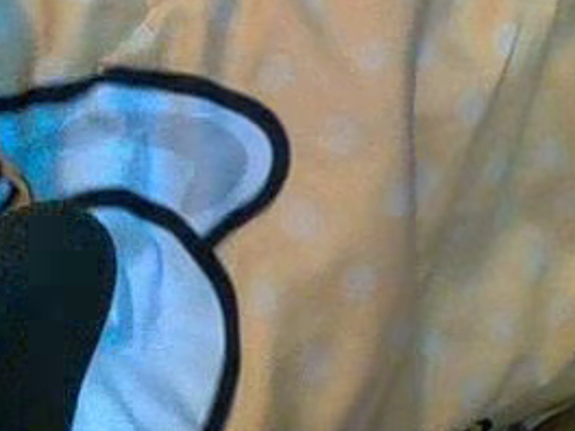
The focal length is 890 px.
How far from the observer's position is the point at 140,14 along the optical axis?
25.3cm

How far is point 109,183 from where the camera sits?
9.86 inches

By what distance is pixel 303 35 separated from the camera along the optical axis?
0.864ft

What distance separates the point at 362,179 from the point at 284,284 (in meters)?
0.039

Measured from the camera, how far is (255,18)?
261 mm

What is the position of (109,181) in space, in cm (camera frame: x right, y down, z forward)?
(-5.0, -0.9, 25.1)

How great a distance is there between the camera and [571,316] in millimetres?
338

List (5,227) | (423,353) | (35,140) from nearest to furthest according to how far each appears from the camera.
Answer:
1. (5,227)
2. (35,140)
3. (423,353)

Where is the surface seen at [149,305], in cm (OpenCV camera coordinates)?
(-3.8, 2.5, 25.1)

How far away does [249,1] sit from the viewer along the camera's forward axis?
0.857ft

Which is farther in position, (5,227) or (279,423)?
(279,423)

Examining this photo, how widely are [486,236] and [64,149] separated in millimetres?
149

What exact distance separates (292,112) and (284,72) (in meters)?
0.012

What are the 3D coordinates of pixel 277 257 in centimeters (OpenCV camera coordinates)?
(-0.3, 1.3, 25.9)

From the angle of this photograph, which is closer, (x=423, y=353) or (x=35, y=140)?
(x=35, y=140)

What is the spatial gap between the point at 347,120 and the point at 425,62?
35 mm

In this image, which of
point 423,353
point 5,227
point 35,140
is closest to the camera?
point 5,227

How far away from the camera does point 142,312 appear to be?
249 mm

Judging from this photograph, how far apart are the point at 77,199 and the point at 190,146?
0.035 meters

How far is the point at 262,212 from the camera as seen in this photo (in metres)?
0.260

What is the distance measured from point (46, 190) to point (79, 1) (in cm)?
5.4

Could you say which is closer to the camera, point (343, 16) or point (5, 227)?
point (5, 227)

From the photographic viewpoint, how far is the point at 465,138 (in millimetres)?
284
